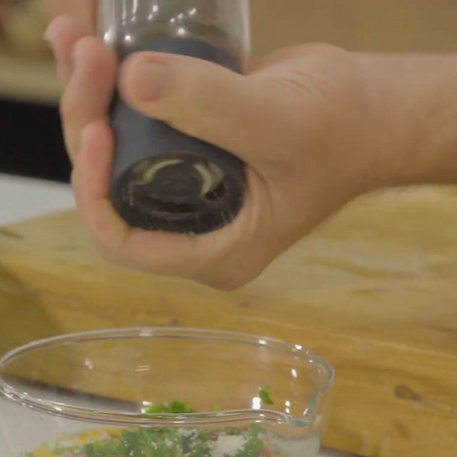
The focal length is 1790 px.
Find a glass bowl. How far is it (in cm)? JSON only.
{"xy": [164, 428], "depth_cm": 73.7}
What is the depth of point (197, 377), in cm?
86.4
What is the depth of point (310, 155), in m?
0.850
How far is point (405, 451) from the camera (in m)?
0.850
